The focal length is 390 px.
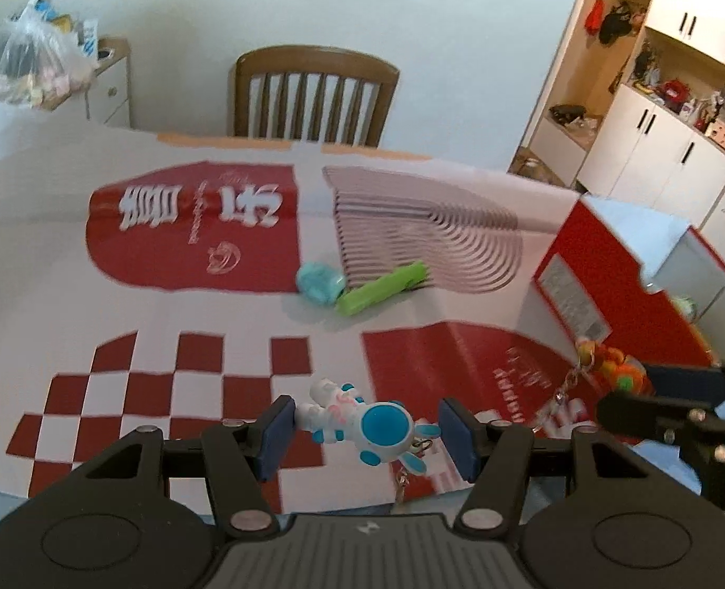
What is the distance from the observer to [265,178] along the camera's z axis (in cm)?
41.6

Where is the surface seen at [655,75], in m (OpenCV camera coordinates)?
(1.930, -1.481, 1.761)

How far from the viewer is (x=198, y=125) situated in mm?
1030

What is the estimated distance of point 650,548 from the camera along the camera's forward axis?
0.125 feet

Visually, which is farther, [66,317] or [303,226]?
[303,226]

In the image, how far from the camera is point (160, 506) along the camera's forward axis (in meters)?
0.057

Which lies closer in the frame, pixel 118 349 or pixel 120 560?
pixel 120 560

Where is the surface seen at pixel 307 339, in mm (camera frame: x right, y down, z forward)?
(-40, 33, 284)

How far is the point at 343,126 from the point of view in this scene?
1.135 m

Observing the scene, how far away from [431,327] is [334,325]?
0.077 metres

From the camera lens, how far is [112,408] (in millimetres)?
207

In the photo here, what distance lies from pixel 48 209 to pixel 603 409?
1.623ft

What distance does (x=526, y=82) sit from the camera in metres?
1.108

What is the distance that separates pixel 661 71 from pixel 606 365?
2.897 meters

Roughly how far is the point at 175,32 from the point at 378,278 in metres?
1.006

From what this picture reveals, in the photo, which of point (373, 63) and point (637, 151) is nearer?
point (373, 63)

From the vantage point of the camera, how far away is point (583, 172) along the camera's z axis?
7.675 feet

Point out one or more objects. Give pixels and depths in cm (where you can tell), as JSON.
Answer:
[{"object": "full plastic bag", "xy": [24, 60]}, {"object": "green stick toy", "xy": [382, 288], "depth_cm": 31.3}, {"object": "light blue toy", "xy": [319, 281], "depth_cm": 30.0}, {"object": "wooden chair", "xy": [314, 97], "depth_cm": 104.6}, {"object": "dragon keychain", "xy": [613, 362], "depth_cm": 14.5}]
